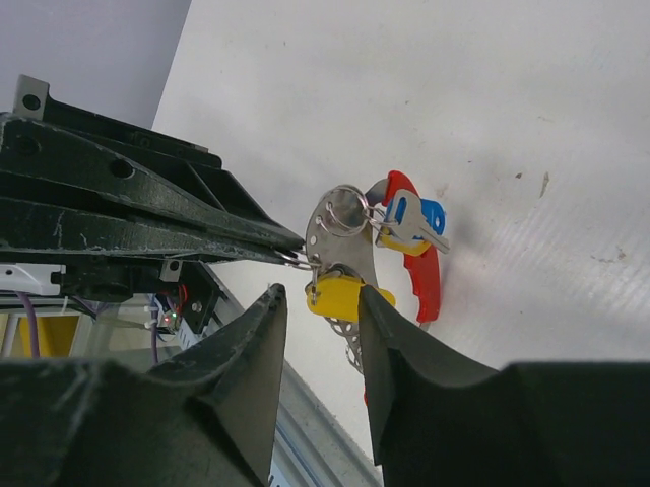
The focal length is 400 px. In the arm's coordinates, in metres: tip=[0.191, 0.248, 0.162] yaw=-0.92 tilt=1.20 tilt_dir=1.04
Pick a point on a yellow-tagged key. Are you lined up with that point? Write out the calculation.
Yellow-tagged key: at (340, 296)
Spot straight below the gripper: (482, 300)
Gap right in the image ≈ -0.014 m
Gap up in the image ≈ 0.000 m
Image right, in the arm's axes = (cos(yaw), sin(yaw)) = (cos(-0.92), sin(-0.92)) = (0.606, -0.796)
Image up, in the arm's axes = (-sin(yaw), cos(yaw)) = (0.796, 0.606)
Move = gap right × image right + gap up × image up = -0.014 × (0.606, -0.796) + 0.000 × (0.796, 0.606) = (-0.008, 0.011) m
New position = tip + move = (0.191, 0.248) + (-0.008, 0.011) = (0.183, 0.259) m
Length of the move = √((-0.008)² + 0.011²) = 0.014 m
Lined up (within 0.02 m)? 0.014 < 0.02, so yes
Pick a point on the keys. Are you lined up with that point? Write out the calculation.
Keys: at (340, 238)
Spot straight below the gripper: (482, 300)
Gap right in the image ≈ -0.014 m
Gap up in the image ≈ 0.026 m
Image right, in the arm's axes = (cos(yaw), sin(yaw)) = (cos(-0.92), sin(-0.92)) = (0.606, -0.796)
Image up, in the arm's axes = (-sin(yaw), cos(yaw)) = (0.796, 0.606)
Move = gap right × image right + gap up × image up = -0.014 × (0.606, -0.796) + 0.026 × (0.796, 0.606) = (0.012, 0.027) m
New position = tip + move = (0.191, 0.248) + (0.012, 0.027) = (0.203, 0.275) m
Length of the move = √(0.012² + 0.027²) = 0.030 m
Lined up (within 0.02 m)? 0.030 ≥ 0.02, so no
